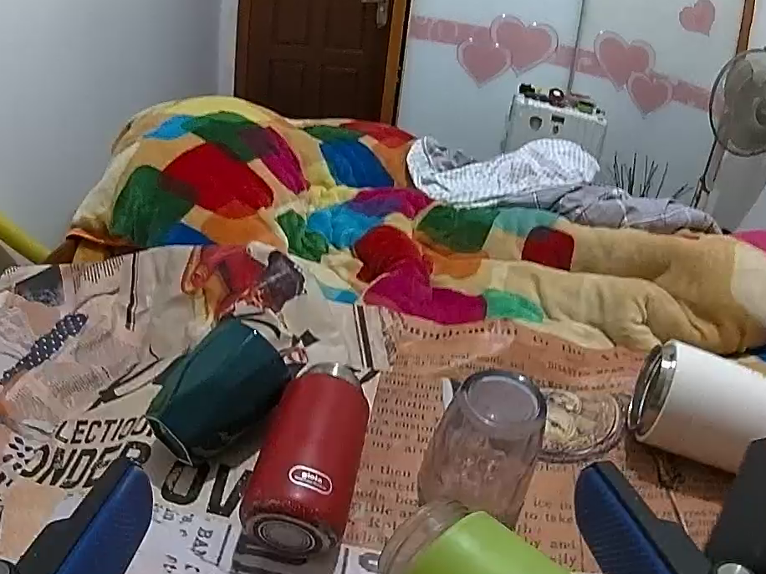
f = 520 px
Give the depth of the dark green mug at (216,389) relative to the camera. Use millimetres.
About 313 millimetres

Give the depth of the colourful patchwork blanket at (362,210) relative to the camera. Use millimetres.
About 867 millimetres

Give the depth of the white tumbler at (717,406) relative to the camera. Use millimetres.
About 304 millimetres

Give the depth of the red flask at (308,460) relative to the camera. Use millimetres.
About 272 millimetres

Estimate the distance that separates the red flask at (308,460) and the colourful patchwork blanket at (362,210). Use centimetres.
About 65.3 centimetres

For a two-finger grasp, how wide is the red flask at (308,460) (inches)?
About 2.2 inches

